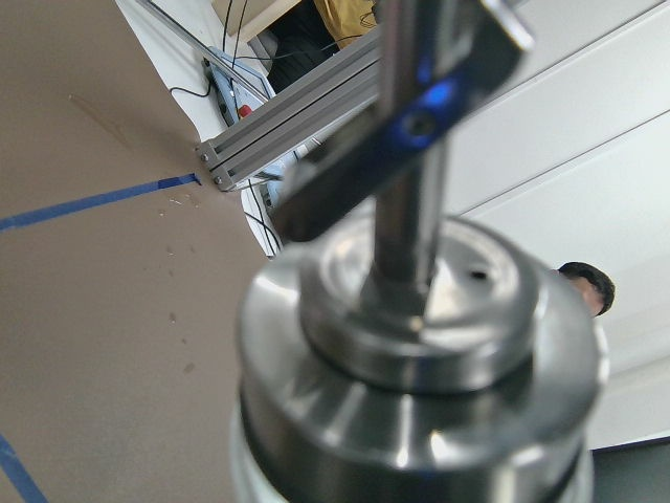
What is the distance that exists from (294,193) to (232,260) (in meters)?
0.493

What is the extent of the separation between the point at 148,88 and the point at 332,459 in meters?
0.592

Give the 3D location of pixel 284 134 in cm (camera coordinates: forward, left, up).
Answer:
(57.2, 6.2, 13.6)

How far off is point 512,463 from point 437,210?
0.053 metres

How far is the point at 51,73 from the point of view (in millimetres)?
459

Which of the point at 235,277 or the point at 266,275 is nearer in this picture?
the point at 266,275

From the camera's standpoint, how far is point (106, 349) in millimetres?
375

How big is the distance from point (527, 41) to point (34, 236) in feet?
1.262

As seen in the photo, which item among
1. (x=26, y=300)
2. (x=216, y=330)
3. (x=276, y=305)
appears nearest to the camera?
(x=276, y=305)

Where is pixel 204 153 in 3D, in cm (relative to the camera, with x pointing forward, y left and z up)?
(60.5, 16.4, 12.0)

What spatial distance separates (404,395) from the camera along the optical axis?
10.3 centimetres

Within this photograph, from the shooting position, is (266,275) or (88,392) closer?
(266,275)

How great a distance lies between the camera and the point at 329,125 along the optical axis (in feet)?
1.847

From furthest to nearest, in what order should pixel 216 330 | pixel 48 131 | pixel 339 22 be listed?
pixel 339 22 → pixel 216 330 → pixel 48 131

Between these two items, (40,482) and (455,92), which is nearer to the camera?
(455,92)

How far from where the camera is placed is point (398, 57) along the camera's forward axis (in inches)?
3.50

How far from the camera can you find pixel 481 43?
0.277ft

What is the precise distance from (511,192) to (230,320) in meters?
2.083

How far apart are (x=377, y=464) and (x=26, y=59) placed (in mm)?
502

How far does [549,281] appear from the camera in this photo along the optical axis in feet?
0.399

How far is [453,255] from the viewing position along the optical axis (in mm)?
122

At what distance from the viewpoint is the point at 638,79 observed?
2100 mm

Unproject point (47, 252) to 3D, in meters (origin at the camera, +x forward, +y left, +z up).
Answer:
(0.370, 0.221, -0.002)
